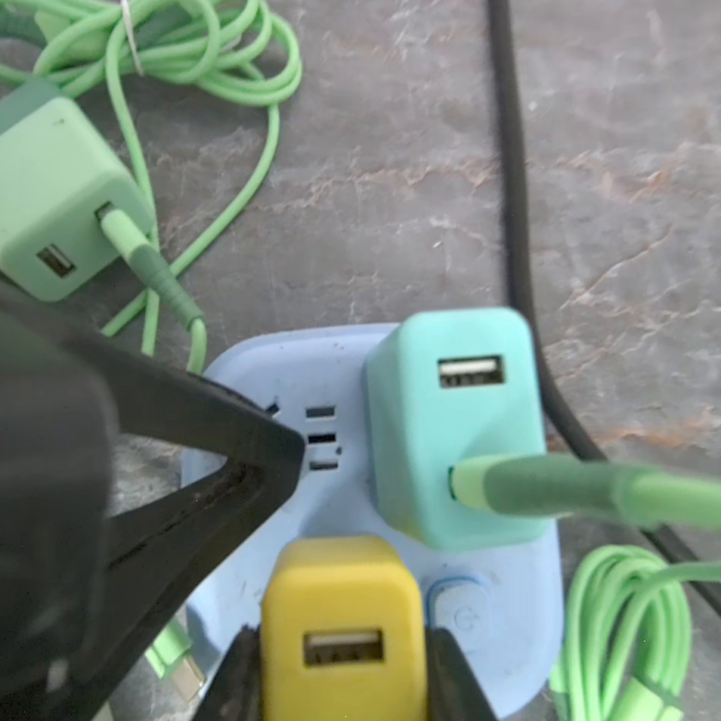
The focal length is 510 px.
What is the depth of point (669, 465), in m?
0.174
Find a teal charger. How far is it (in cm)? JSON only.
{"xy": [452, 385], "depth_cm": 9.1}
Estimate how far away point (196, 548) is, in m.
0.098
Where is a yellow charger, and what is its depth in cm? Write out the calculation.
Position in the image: (341, 634)
Edge pixels: (262, 680), (426, 678)
Size in pixels = √((426 − 262)² + (680 − 678)²) = 164 px
Actual size ≈ 2.4 cm
Distance from the camera = focal length × actual size / size in pixels = 510 × 2.4 / 164 = 7.5 cm
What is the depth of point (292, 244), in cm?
17.2
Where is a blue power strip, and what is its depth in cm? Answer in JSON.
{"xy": [492, 592], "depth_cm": 12.5}
